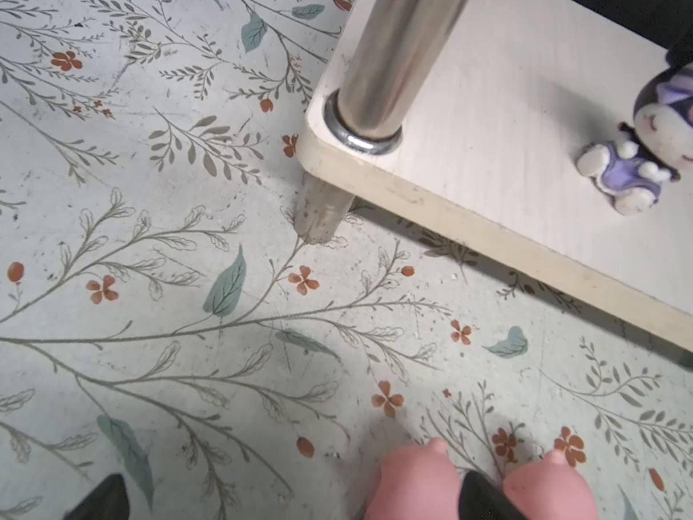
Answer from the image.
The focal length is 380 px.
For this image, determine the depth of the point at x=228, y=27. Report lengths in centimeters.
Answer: I'd say 24.6 centimeters.
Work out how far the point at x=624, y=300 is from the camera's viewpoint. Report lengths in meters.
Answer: The depth is 0.162 meters.
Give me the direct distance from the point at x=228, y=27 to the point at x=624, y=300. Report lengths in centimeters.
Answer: About 25.2 centimeters.
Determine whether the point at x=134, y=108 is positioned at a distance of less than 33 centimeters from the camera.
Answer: yes
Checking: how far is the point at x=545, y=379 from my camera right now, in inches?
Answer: It's roughly 8.2 inches from the lens.
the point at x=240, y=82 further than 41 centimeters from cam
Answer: no
